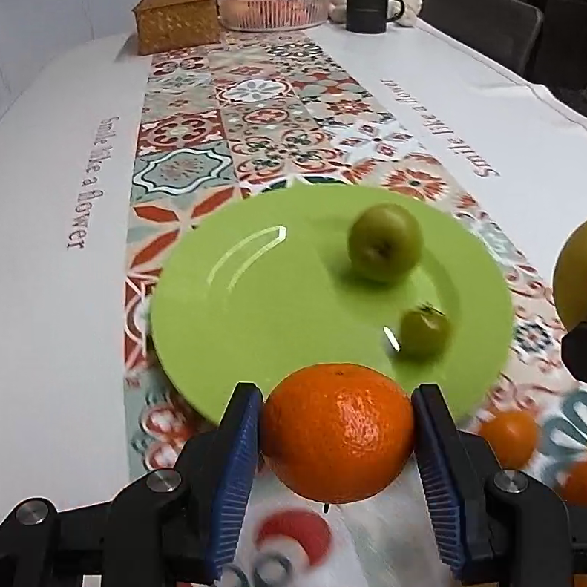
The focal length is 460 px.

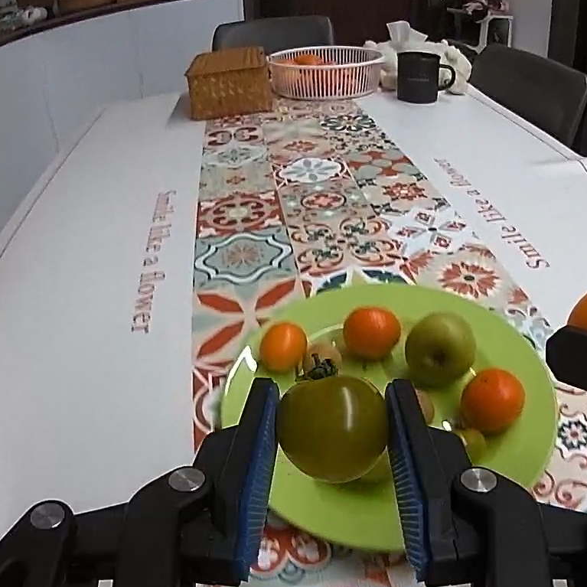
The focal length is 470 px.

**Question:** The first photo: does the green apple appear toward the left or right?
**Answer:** right

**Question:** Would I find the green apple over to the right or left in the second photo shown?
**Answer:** right

